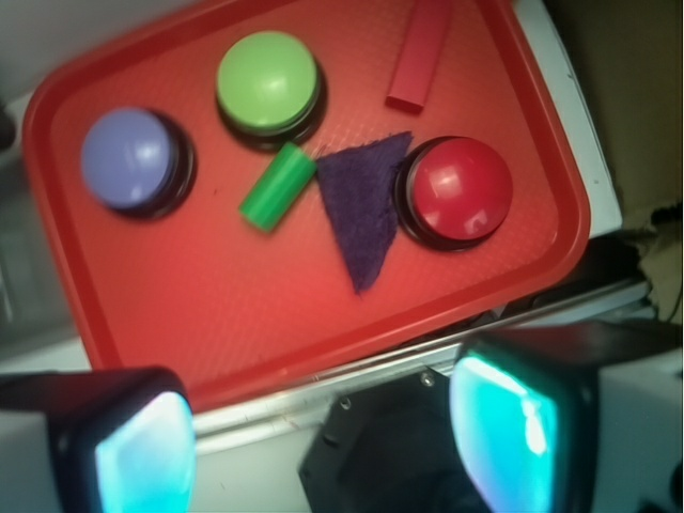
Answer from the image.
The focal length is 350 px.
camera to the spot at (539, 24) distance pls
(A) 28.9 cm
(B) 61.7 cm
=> (A)
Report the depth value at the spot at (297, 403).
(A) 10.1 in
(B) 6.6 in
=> (A)
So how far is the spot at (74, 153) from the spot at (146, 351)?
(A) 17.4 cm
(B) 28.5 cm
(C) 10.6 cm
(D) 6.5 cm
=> (A)
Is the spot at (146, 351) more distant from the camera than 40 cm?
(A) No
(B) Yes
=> (A)
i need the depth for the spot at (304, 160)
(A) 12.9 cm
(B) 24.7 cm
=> (B)
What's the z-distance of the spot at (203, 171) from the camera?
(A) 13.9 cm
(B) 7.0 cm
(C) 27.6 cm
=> (C)
